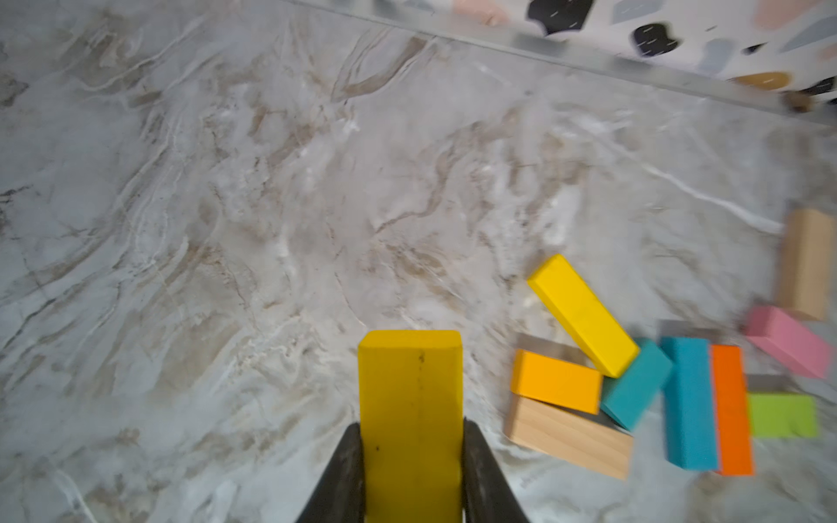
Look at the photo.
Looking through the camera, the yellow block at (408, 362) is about 8 centimetres away.
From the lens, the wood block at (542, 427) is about 21 centimetres away.
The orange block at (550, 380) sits 21 centimetres from the camera.
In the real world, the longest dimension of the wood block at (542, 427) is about 10 centimetres.
